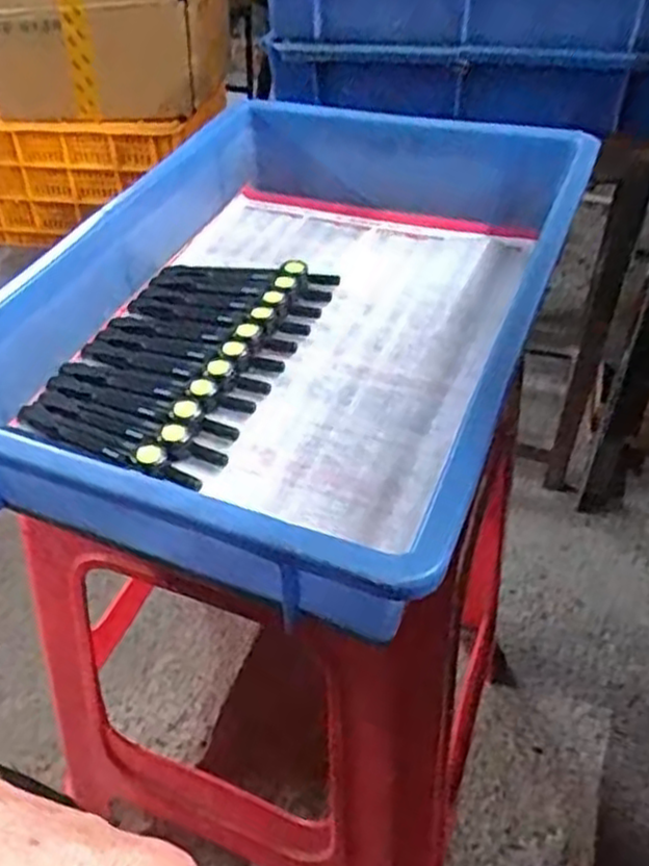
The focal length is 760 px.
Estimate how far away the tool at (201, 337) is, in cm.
50.7
